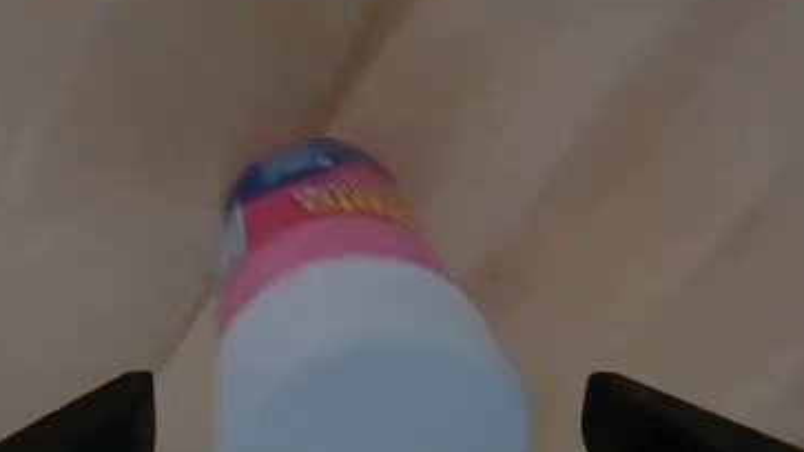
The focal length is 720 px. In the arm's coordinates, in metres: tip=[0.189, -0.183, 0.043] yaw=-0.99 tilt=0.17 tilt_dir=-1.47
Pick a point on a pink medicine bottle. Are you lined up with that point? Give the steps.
Pink medicine bottle: pixel (362, 411)
Spot straight below the gripper: (379, 409)
Gap right in the image: about -0.007 m
Gap up in the image: about 0.013 m
Image right, in the arm's axes = (cos(yaw), sin(yaw)) = (cos(-0.99), sin(-0.99)) = (0.549, -0.836)
Image up, in the arm's axes = (-sin(yaw), cos(yaw)) = (0.836, 0.549)
Move = gap right * image right + gap up * image up = -0.007 * (0.549, -0.836) + 0.013 * (0.836, 0.549) = (0.007, 0.013) m
Goal = tip + move = (0.189, -0.183) + (0.007, 0.013) = (0.196, -0.170) m
Length of the move = sqrt(0.007^2 + 0.013^2) = 0.015 m
Lined up (within 0.02 m)? 0.015 < 0.02, so yes
